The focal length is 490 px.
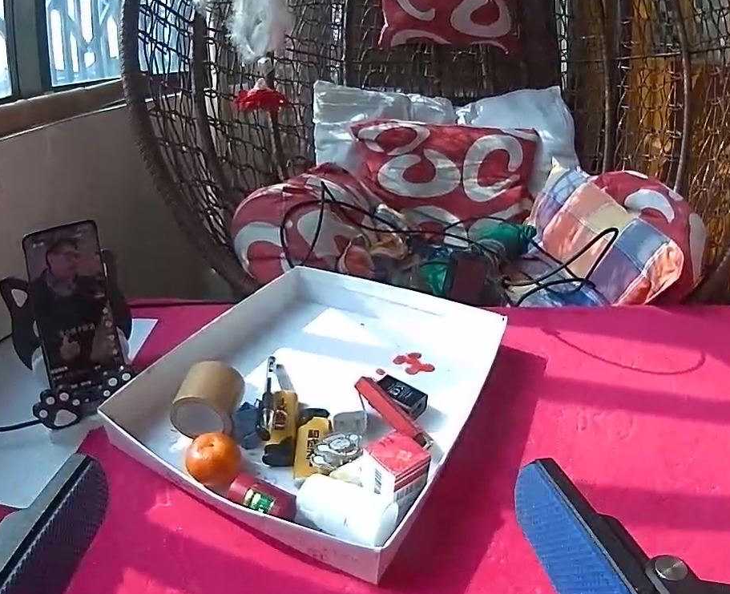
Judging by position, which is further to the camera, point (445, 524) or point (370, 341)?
point (370, 341)

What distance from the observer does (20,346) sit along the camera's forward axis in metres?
0.376

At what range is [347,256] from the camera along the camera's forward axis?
62.3 cm

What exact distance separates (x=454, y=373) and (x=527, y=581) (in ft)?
0.729

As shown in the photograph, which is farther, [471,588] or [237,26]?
[237,26]

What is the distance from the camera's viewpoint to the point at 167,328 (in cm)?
51.6

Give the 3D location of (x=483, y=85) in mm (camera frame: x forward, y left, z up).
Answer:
(1071, -288, 500)

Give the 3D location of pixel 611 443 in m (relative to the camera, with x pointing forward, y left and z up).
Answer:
(0.366, -0.211, -0.119)

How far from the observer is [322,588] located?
0.845ft

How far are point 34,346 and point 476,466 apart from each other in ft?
1.314

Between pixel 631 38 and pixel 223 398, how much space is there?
1060 millimetres

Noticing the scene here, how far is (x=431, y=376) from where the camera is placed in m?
0.452

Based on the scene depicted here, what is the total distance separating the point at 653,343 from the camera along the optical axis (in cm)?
49.7

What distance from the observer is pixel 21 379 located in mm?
412

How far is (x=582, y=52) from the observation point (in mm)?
920

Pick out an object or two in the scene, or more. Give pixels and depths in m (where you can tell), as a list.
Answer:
- white roll [345,510]: 0.275 m
- black stand [61,409]: 0.343 m
- red box [398,461]: 0.292 m
- brown tape roll [207,396]: 0.348 m
- white tray [465,396]

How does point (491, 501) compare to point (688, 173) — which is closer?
point (491, 501)

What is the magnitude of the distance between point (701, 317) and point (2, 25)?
3.793ft
